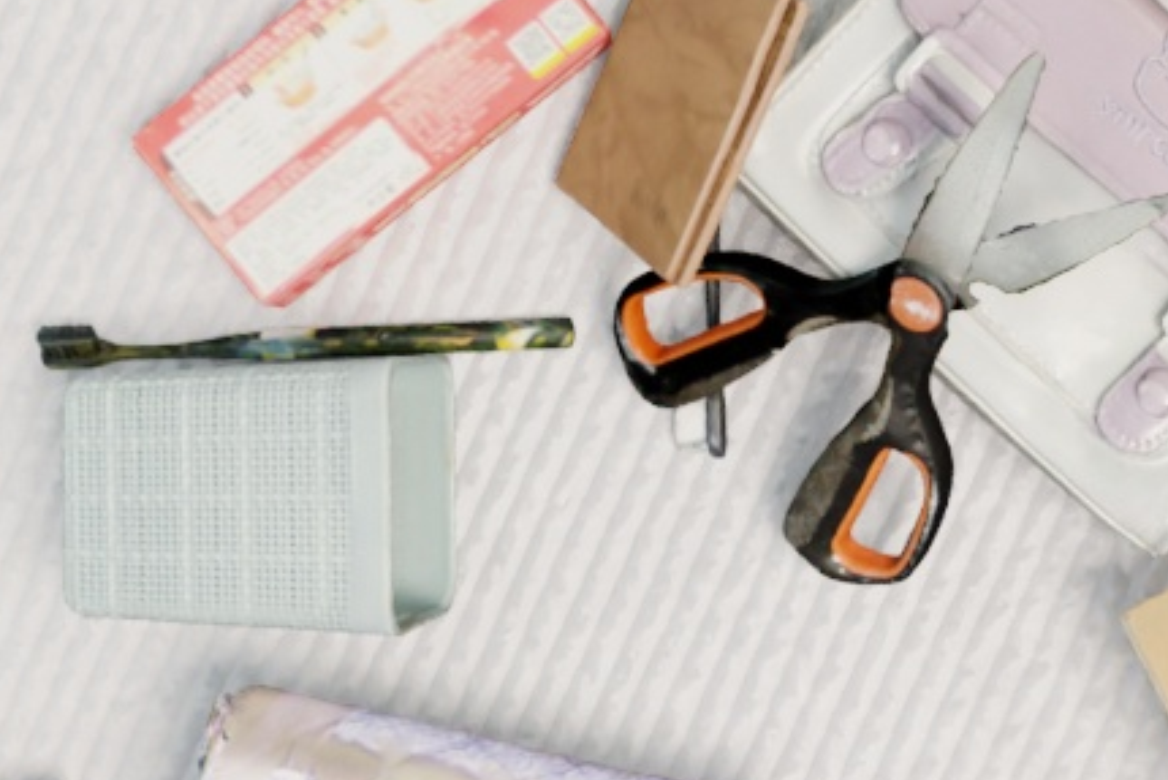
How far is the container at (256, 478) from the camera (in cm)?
83.0
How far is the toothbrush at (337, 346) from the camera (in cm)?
86.3
